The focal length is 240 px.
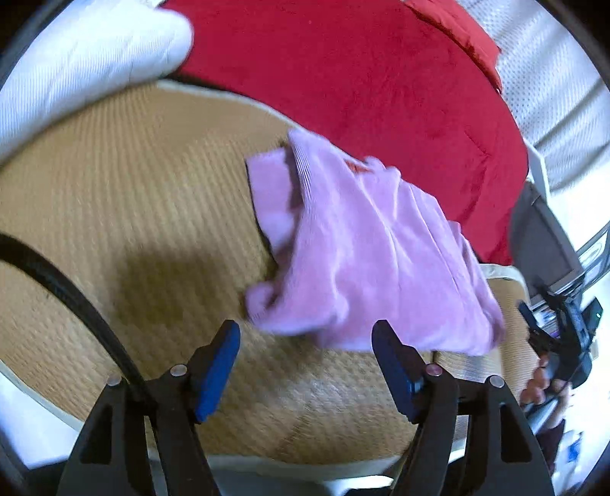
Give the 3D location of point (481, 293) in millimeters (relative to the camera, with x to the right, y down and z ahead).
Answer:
(301, 72, 311)

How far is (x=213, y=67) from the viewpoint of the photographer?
1.048 ft

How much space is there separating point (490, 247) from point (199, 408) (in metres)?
0.86

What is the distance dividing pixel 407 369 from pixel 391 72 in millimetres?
540

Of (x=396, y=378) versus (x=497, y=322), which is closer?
(x=396, y=378)

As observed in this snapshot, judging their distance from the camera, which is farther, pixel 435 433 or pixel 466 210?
pixel 466 210

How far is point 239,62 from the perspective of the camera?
32.6 centimetres

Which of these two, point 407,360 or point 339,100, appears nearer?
point 407,360

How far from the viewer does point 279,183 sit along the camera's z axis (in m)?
0.27

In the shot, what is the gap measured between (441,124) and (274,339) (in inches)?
22.39

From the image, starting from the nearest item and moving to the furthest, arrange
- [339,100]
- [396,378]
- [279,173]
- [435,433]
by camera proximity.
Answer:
[435,433], [396,378], [279,173], [339,100]

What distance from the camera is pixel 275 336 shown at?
21.7 cm

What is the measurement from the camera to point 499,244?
23.76 inches

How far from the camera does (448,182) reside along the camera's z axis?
1.647 feet

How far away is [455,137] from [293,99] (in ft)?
1.31

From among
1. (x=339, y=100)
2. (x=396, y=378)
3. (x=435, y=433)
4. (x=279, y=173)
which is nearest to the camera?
(x=435, y=433)

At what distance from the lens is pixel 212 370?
7.6cm

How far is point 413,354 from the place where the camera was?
85mm

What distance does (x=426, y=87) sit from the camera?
1.289 ft

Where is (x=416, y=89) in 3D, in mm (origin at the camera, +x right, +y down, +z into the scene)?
(248, -359, 395)

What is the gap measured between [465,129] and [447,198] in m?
0.20

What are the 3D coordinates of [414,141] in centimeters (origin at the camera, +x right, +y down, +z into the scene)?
(24.6, -24.3, 45.0)

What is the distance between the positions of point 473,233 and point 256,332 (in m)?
0.68
